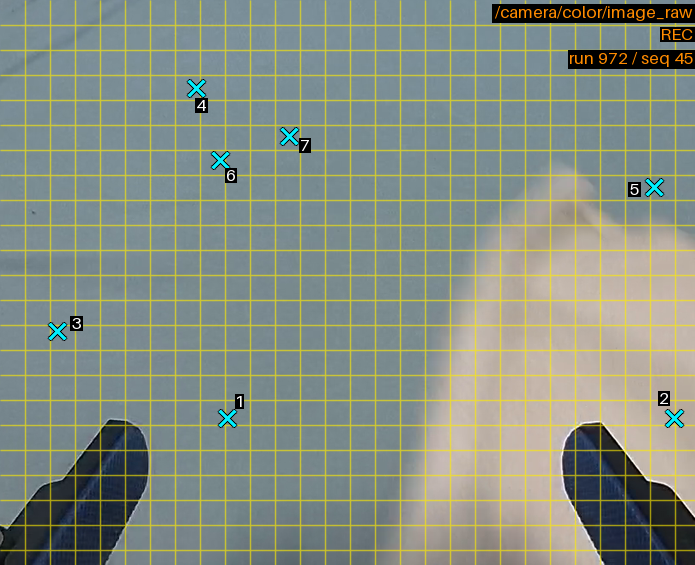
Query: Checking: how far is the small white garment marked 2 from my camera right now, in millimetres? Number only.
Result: 242
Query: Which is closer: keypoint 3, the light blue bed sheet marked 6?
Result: keypoint 3
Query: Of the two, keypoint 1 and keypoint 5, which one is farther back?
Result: keypoint 5
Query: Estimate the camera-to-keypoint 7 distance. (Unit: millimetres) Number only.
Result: 379
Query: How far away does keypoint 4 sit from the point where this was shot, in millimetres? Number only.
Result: 411
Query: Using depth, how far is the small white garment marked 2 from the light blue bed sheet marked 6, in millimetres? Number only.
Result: 339
